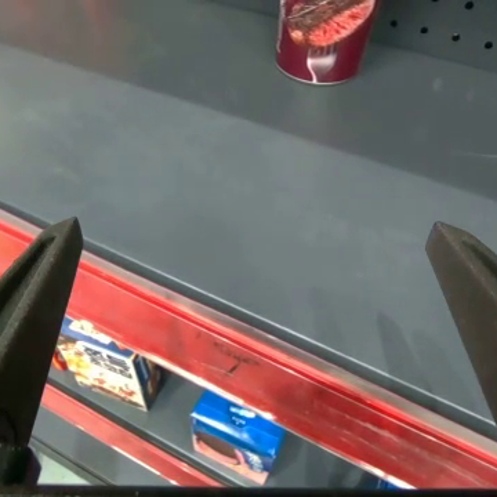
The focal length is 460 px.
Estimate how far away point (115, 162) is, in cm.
29.5
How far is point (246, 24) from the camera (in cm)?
40.5
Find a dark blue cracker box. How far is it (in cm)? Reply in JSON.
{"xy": [238, 439], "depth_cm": 44.6}
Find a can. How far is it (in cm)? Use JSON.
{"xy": [325, 25], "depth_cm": 33.2}
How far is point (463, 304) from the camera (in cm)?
10.7
